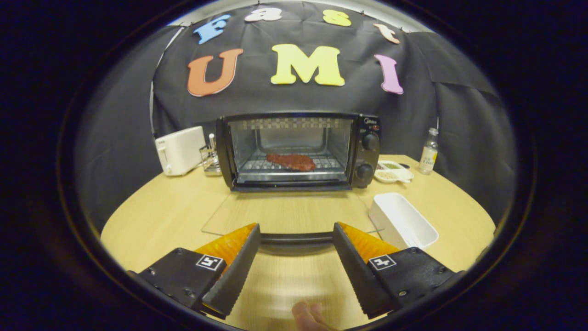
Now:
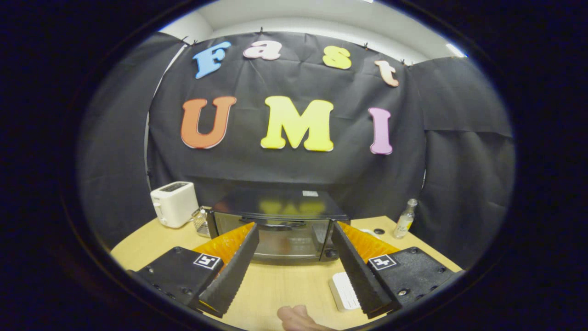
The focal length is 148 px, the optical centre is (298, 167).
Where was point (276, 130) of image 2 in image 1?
[286, 69]
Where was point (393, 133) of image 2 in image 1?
[402, 78]
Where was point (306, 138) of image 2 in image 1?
[316, 74]
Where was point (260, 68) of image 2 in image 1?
[263, 27]
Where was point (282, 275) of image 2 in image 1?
[307, 202]
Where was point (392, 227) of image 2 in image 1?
[415, 164]
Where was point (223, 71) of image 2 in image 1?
[226, 33]
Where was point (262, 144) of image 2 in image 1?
[273, 81]
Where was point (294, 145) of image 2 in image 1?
[305, 80]
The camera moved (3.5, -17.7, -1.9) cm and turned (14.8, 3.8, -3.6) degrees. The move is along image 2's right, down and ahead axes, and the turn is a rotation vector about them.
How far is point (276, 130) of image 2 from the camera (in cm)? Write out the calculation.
Same point in image 1: (286, 69)
Lens distortion: too large to triangulate
Depth by eye ≈ 68.0 cm
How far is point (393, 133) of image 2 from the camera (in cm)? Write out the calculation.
Same point in image 1: (402, 78)
Lens distortion: too large to triangulate
Depth by eye ≈ 73.2 cm
